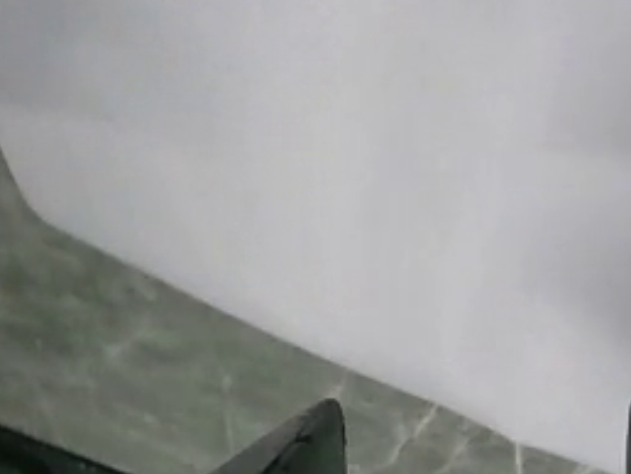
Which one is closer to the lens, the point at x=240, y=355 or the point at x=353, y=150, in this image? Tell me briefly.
The point at x=353, y=150, I think.
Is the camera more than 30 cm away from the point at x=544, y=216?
no
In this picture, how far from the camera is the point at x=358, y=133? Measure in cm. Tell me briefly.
22.5 cm.
